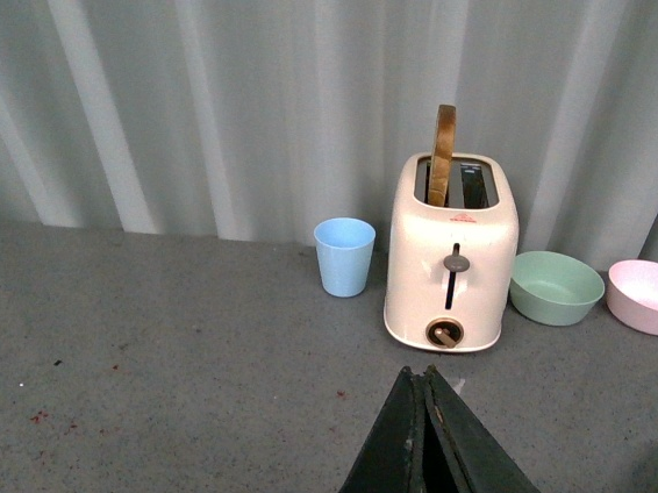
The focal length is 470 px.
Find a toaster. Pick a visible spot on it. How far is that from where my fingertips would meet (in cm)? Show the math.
Where the fingertips would meet: pixel (411, 383), depth ≈ 10.2 cm
Toaster: pixel (452, 249), depth ≈ 44.3 cm
Ahead = object depth − fingertip depth = 44.3 − 10.2 = 34.1 cm
Right of the fingertips ≈ 7.0 cm
Down from the fingertips ≈ -5.6 cm
Distance = √(ahead² + right² + down²) = √(34.1² + 7.0² + (-5.6)²) = 35.3 cm
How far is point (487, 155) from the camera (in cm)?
63.9
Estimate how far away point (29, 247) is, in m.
0.71
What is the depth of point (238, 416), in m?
0.45
